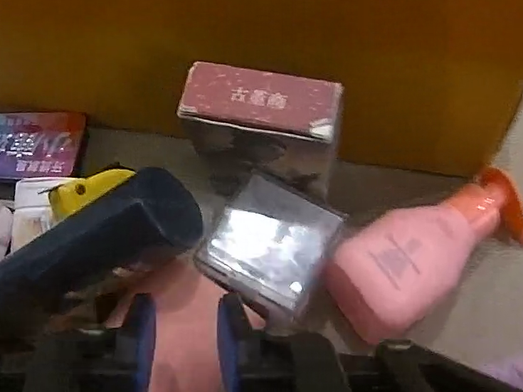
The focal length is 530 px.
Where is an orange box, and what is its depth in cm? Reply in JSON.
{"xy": [233, 36], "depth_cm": 20.5}
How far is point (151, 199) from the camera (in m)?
0.16
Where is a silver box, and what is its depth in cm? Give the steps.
Pixel: (269, 245)
Edge pixels: (216, 220), (321, 274)
Apparent size = √((321 − 216)² + (274 − 220)²) = 118 px
Real size ≈ 4.4 cm
Depth = focal length × real size / apparent size = 530 × 4.4 / 118 = 19.8 cm
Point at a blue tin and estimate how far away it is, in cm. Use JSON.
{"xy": [13, 146], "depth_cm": 27.4}
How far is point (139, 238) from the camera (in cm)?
15.8
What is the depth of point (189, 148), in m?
0.27
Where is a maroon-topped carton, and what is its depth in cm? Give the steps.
Pixel: (261, 128)
Edge pixels: (180, 123), (336, 147)
Apparent size = √((336 − 180)² + (147 − 123)²) = 158 px
Real size ≈ 5.4 cm
Depth = focal length × real size / apparent size = 530 × 5.4 / 158 = 18.1 cm
